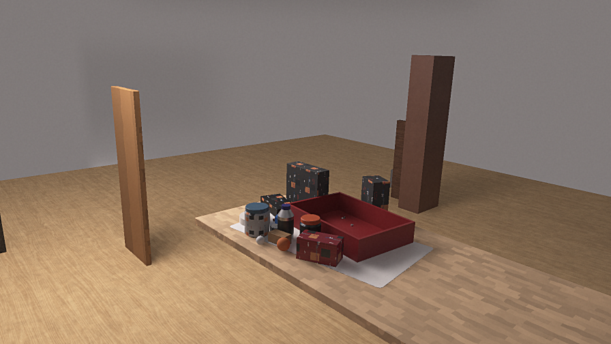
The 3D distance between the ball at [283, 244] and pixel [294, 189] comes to 0.44 meters.
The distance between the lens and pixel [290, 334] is 2.27 meters.
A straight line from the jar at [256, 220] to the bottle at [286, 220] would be 0.10 meters long.
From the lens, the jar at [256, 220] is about 1.44 meters away.
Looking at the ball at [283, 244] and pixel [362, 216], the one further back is pixel [362, 216].
